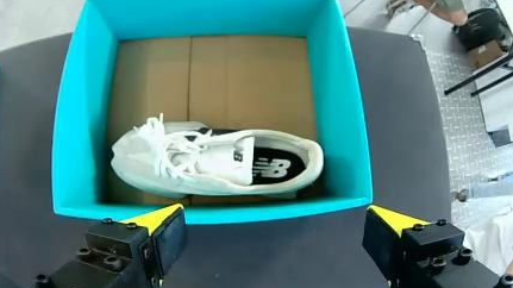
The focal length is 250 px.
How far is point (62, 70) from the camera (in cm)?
35.0
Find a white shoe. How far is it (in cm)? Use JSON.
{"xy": [218, 161], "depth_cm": 27.7}
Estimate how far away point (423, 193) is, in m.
0.431
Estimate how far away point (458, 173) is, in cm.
136.7
